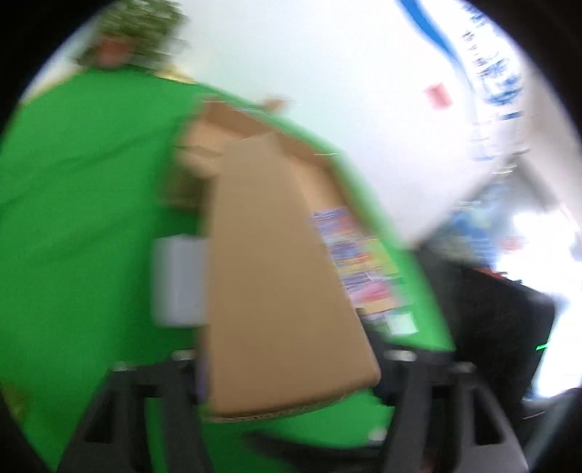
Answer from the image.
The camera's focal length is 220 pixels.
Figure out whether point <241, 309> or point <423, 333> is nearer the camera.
Point <241, 309>
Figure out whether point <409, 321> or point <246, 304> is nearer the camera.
Point <246, 304>
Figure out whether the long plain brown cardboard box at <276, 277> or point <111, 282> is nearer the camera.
The long plain brown cardboard box at <276, 277>
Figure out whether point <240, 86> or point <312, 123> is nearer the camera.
Point <240, 86>
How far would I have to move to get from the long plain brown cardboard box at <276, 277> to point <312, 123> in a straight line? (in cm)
~123.5 cm
